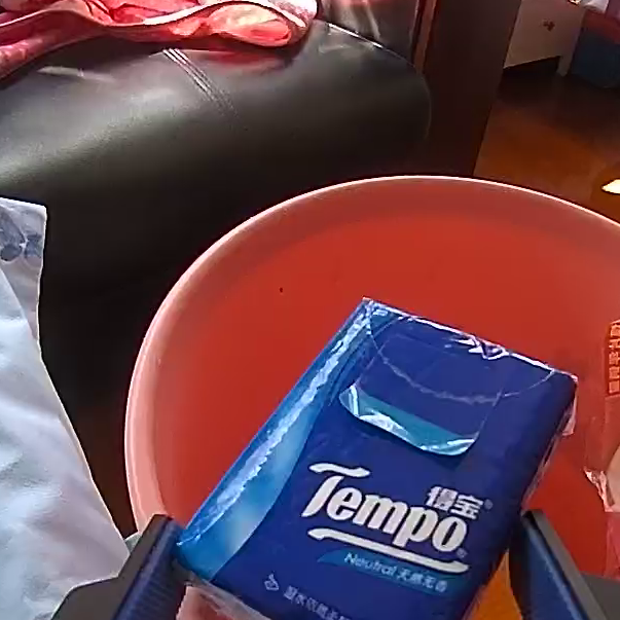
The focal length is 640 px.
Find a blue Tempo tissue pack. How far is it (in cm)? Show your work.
Position in the image: (389, 469)
Edge pixels: (261, 428), (505, 555)
Span in the image = √((505 - 261)² + (555 - 428)²) = 275 px
Real span ≈ 5.3 cm
Depth = focal length × real span / span in the image = 640 × 5.3 / 275 = 12.3 cm
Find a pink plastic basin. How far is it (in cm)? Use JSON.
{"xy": [255, 274], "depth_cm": 21.8}
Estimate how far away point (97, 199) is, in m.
0.555
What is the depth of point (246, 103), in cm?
63.8
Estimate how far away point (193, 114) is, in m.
0.608
